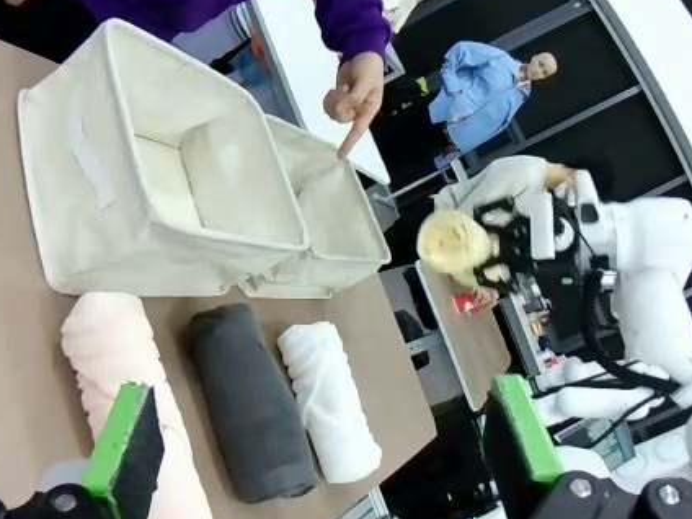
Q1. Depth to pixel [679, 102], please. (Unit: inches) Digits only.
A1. 146.0

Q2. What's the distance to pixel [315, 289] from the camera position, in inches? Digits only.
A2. 36.0

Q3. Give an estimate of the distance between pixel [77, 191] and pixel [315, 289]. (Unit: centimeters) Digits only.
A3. 48.9

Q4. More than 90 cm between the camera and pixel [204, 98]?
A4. No

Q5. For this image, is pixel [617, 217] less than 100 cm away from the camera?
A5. Yes

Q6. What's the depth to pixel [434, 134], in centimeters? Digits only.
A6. 299.8

